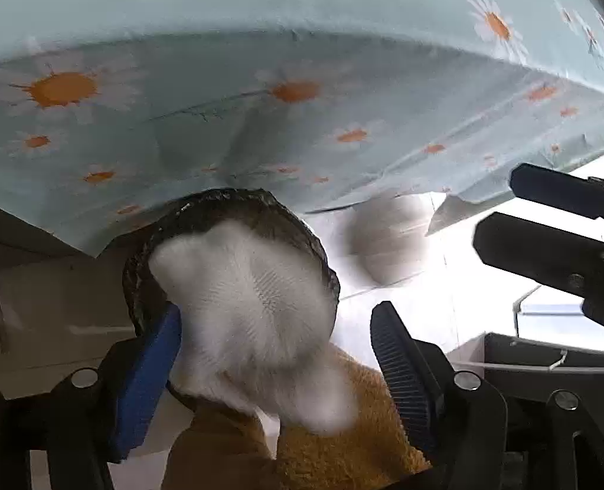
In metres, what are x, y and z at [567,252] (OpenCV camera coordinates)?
(0.079, 0.004, 0.087)

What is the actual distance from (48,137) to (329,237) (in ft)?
3.16

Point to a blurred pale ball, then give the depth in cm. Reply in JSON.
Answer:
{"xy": [387, 242], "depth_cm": 115.0}

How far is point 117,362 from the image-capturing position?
0.08 metres

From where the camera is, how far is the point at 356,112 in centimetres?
20.3

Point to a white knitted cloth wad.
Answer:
[252,312]

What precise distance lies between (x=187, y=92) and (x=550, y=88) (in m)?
0.25

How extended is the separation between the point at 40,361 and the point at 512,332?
1.70 m

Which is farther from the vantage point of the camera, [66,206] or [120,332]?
[120,332]

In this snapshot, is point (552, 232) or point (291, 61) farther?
point (291, 61)

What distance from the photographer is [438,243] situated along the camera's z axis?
4.035 ft

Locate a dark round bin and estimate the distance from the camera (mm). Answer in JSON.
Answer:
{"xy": [230, 207], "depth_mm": 429}

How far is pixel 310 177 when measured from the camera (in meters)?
0.37

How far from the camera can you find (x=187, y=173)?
28.2 centimetres

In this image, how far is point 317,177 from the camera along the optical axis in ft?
1.23

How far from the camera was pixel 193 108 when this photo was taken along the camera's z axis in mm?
154

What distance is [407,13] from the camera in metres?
0.13

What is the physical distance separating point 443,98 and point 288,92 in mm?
106

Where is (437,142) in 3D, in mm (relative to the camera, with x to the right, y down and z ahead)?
(127, -93, 311)

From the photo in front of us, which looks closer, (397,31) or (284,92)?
(397,31)
